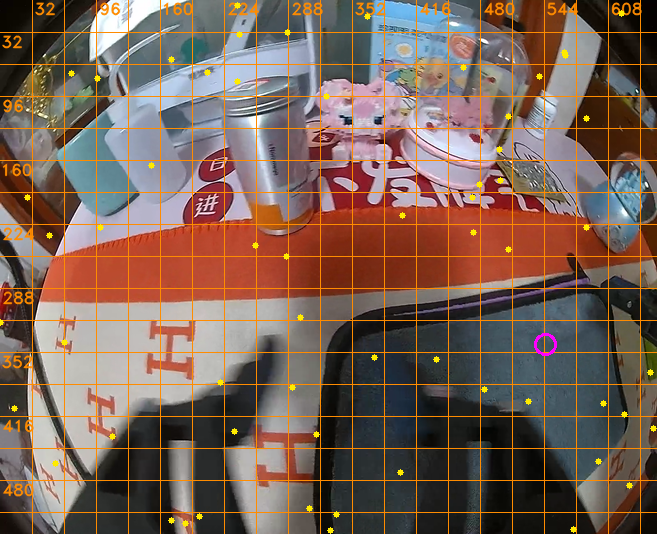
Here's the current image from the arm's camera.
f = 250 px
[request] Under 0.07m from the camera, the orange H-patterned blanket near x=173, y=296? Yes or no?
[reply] no
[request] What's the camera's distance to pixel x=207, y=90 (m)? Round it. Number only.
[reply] 0.20
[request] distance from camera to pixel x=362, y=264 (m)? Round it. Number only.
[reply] 0.18
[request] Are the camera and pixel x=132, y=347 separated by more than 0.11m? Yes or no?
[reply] yes
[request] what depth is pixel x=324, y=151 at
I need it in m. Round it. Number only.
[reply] 0.25
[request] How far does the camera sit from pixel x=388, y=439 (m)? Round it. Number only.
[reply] 0.12
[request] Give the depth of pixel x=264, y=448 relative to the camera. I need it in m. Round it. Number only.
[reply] 0.13
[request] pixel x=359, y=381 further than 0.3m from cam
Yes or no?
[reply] no
